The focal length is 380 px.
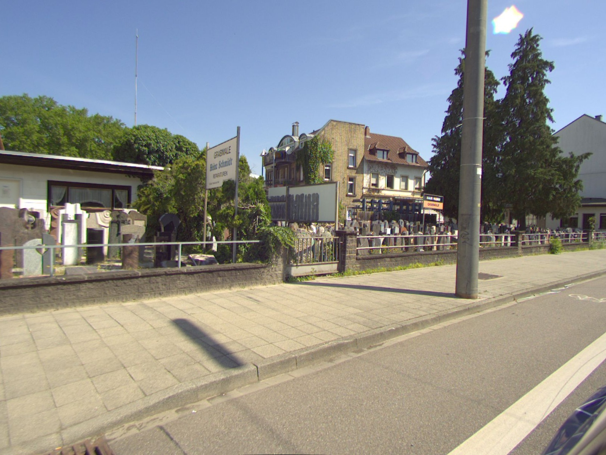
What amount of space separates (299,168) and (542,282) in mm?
33439

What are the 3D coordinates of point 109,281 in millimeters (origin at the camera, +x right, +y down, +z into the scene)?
(-2878, 780, 5470)

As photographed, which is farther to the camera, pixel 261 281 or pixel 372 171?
pixel 372 171

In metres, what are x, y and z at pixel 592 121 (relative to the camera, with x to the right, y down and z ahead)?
(33.00, -11.69, 44.40)

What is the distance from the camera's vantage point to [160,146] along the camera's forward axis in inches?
642

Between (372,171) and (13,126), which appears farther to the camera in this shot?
(13,126)

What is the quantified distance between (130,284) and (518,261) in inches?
522

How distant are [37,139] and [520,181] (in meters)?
77.1

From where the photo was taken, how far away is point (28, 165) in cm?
1355

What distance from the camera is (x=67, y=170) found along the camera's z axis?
1433 centimetres

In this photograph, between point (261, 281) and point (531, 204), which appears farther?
point (531, 204)

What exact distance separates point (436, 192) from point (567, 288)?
26.0m

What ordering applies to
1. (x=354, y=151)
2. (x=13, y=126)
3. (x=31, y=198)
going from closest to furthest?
(x=31, y=198), (x=354, y=151), (x=13, y=126)

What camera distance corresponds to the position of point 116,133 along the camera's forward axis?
50.9 feet

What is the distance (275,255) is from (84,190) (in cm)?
1101

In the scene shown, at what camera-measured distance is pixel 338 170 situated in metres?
42.4

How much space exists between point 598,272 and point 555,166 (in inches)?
684

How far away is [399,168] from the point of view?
46.4 meters

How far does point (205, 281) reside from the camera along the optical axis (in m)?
6.54

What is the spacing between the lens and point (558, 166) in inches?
1042

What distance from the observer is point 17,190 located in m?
13.4

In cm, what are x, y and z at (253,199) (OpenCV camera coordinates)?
(-151, -83, 1142)

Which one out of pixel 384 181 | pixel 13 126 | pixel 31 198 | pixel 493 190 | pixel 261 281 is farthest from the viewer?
pixel 13 126
